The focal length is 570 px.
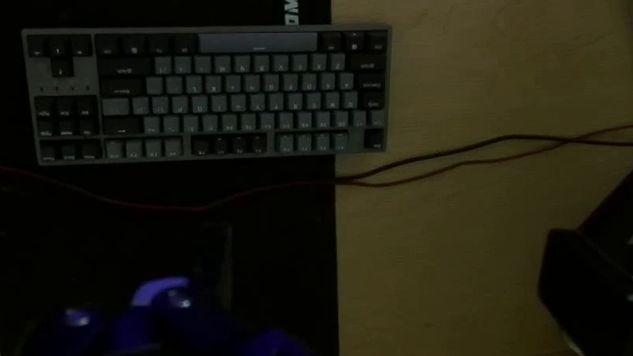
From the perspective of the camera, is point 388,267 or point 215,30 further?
point 388,267

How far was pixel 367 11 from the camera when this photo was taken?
58.9 cm

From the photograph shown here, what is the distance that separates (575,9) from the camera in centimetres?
62.8

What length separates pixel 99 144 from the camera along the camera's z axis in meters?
0.56

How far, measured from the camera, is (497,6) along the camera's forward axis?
61.2 cm

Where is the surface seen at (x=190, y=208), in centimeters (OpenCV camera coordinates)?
(-14.0, 3.4, 63.0)

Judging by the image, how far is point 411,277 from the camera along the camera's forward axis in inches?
28.15

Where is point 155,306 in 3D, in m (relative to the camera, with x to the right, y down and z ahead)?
(-0.032, 0.025, 0.112)

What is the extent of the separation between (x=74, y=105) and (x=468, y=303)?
52.6 cm

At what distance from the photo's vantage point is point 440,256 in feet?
2.34

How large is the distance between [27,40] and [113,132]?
118 millimetres

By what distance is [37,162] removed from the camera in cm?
58.3

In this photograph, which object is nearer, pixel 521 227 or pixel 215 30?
pixel 215 30

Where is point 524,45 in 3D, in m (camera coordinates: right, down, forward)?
(0.223, -0.142, 0.633)

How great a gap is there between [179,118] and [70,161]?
0.388 ft

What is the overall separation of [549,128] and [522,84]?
0.221 feet

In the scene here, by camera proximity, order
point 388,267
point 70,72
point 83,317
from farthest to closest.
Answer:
point 388,267 → point 70,72 → point 83,317

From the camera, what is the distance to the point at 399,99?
24.78 inches

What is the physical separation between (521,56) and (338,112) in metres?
0.21

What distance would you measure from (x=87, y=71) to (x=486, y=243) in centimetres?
49.7

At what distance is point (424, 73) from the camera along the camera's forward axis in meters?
0.62

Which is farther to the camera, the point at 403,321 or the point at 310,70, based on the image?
the point at 403,321

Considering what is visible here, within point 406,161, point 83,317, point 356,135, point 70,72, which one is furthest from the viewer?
point 406,161
